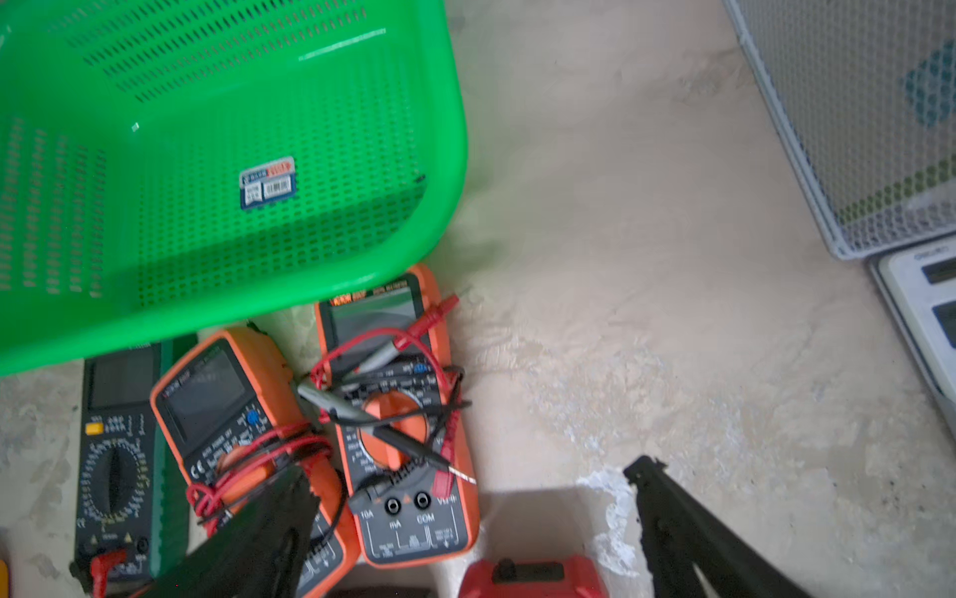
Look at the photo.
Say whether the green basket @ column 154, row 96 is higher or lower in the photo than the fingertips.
higher
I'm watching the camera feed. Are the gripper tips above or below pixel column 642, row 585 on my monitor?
above
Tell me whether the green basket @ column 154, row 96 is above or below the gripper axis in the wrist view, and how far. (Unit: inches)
4.1 up
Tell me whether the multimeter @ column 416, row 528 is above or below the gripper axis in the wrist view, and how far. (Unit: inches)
4.8 down
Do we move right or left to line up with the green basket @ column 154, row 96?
left
